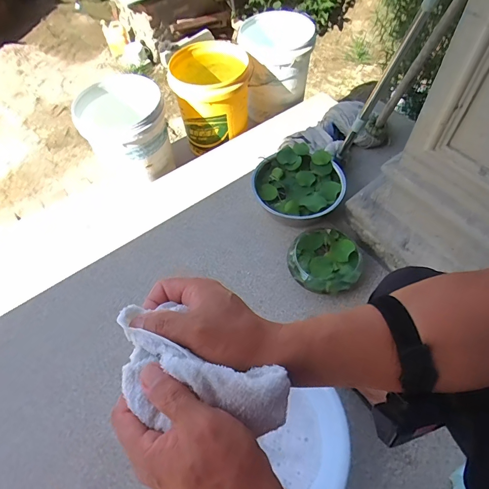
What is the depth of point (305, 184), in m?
1.048
